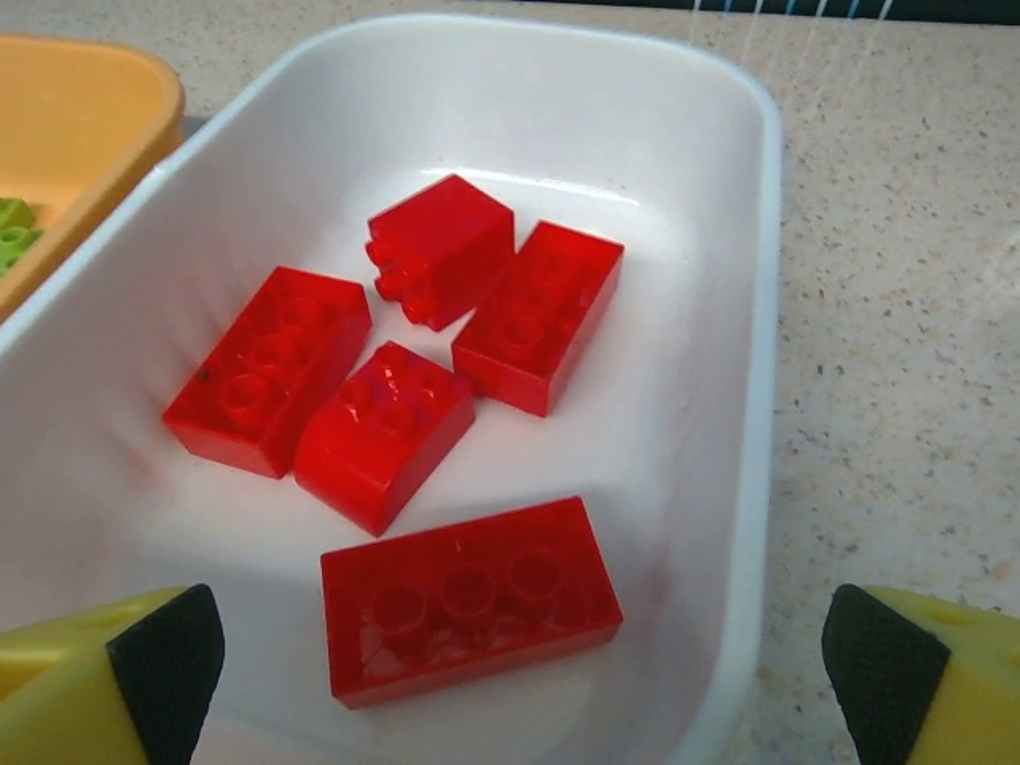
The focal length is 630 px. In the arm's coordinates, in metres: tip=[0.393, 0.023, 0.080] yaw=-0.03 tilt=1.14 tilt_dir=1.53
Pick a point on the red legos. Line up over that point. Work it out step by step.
Red legos: at (464, 598)
Where the gripper would land: (518, 716)
Offset right in the image ≈ -0.012 m
Offset up in the image ≈ 0.019 m
Image right, in the arm's axes = (cos(yaw), sin(yaw)) = (cos(-0.03), sin(-0.03)) = (1.000, -0.030)
Image up, in the arm's axes = (-sin(yaw), cos(yaw)) = (0.030, 1.000)
Move = offset right × image right + offset up × image up = -0.012 × (1.000, -0.030) + 0.019 × (0.030, 1.000) = (-0.011, 0.019) m
Goal = tip + move = (0.393, 0.023) + (-0.011, 0.019) = (0.382, 0.042) m
Length of the move = √((-0.011)² + 0.019²) = 0.022 m
Lined up already (within 0.02 m)? 0.022 ≥ 0.02, so no
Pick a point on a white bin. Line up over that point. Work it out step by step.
White bin: at (526, 112)
Where the gripper would land: (518, 716)
Offset right in the image ≈ 0.004 m
Offset up in the image ≈ 0.190 m
Image right, in the arm's axes = (cos(yaw), sin(yaw)) = (cos(-0.03), sin(-0.03)) = (1.000, -0.030)
Image up, in the arm's axes = (-sin(yaw), cos(yaw)) = (0.030, 1.000)
Move = offset right × image right + offset up × image up = 0.004 × (1.000, -0.030) + 0.190 × (0.030, 1.000) = (0.010, 0.190) m
Goal = tip + move = (0.393, 0.023) + (0.010, 0.190) = (0.403, 0.213) m
Length of the move = √(0.010² + 0.190²) = 0.190 m
Lined up already (within 0.02 m)? 0.190 ≥ 0.02, so no
